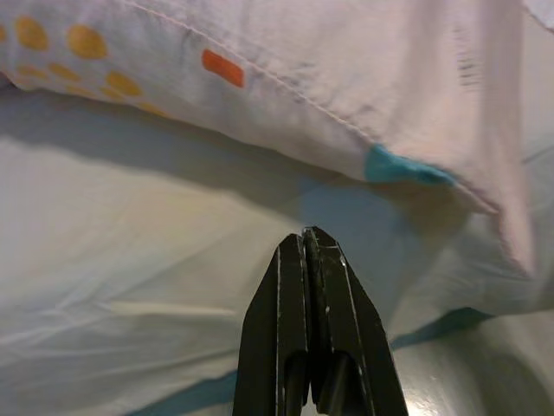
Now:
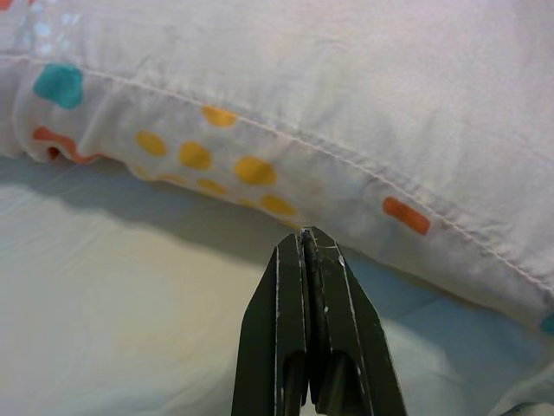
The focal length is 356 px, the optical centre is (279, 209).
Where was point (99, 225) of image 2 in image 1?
[5, 147]
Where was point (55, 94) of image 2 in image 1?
out of view
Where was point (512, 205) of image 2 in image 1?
[318, 44]
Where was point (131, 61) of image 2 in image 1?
out of view
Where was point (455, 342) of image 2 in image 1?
[336, 229]
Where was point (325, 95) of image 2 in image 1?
out of view
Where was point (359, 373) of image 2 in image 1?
on the gripper
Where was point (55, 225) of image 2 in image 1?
out of view
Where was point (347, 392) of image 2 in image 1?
on the gripper
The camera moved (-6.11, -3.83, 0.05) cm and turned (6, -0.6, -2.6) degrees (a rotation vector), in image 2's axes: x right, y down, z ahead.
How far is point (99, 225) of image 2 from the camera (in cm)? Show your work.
Match in image 1: (5, 147)
Lens distortion: small
Corrected for the turn = (5, 147) rotated by (-6, 0.6, 2.6) degrees = (17, 173)
Shift in x = 17 − 99 = -82 px
Pixels from centre = 17 − 279 = -262 px
Depth = (focal length × move right − pixels from centre × move ahead) ÷ shift = (356 × (-6.11) − (-262) × 0.05) ÷ (-82) = (-2175.16 − (-13.1)) ÷ (-82) = -2162.06 ÷ (-82) = 26.4 cm
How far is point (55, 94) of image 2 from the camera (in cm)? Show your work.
Match in image 1: out of view, so can't triangulate
Estimated depth ≈ 16.7 cm
